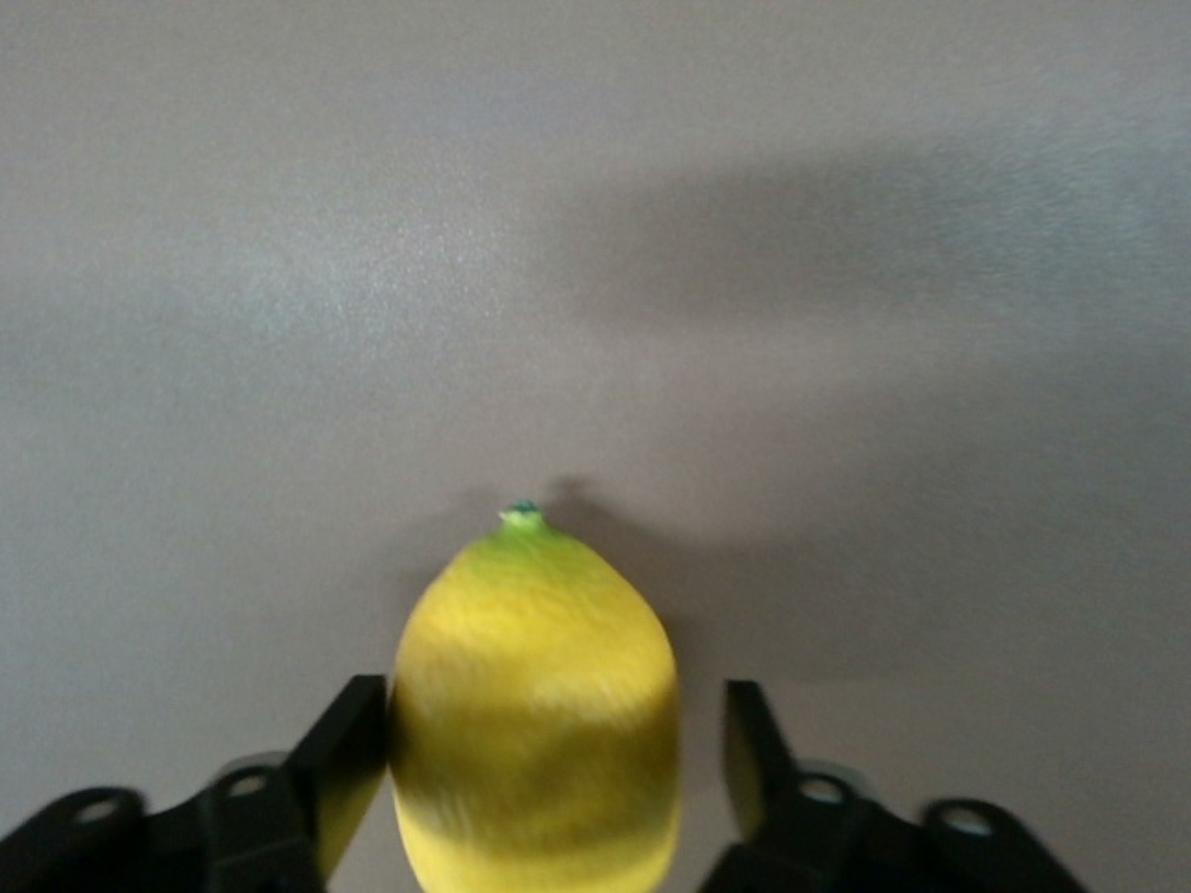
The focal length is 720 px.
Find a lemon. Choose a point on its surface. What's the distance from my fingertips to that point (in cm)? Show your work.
Where the fingertips would meet: at (555, 727), depth ≈ 16.4 cm
Lemon: at (535, 702), depth ≈ 12.8 cm
Ahead = object depth - fingertip depth = 12.8 - 16.4 = -3.6 cm
Right of the fingertips ≈ -0.1 cm
Down from the fingertips ≈ -1.8 cm
Distance = √(ahead² + right² + down²) = √((-3.6)² + (-0.1)² + (-1.8)²) = 4.0 cm
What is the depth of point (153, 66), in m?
0.16
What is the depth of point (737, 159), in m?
0.15
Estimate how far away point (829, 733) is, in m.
0.19
